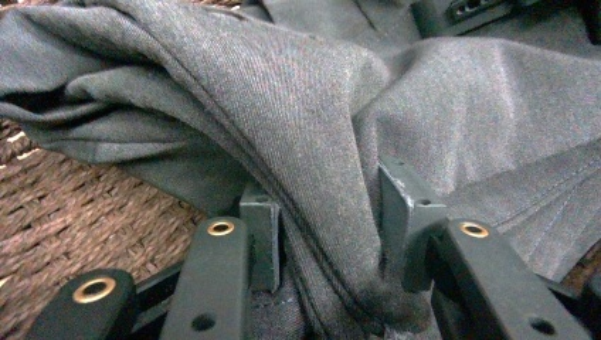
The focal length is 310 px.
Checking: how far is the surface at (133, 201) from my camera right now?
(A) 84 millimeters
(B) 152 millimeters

(B) 152 millimeters

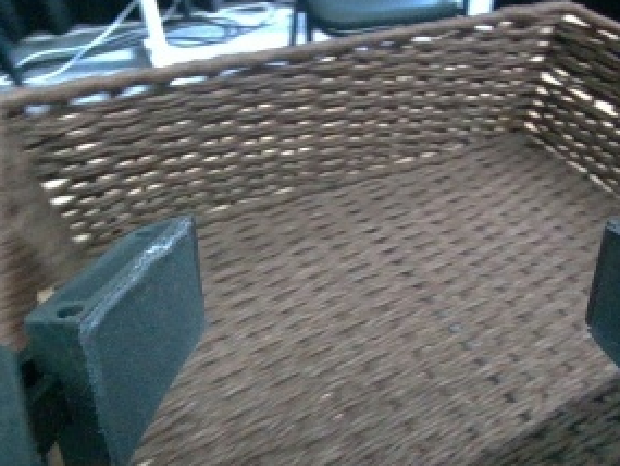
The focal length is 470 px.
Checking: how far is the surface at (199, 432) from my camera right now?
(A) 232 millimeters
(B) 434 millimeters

(A) 232 millimeters

